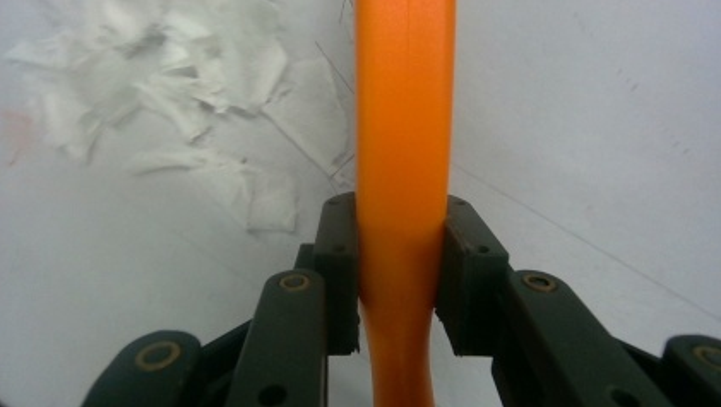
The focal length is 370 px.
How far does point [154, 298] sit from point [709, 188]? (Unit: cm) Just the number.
24.6
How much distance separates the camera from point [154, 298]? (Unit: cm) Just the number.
16.7
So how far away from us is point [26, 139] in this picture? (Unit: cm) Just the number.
17.7
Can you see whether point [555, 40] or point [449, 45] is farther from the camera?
point [555, 40]
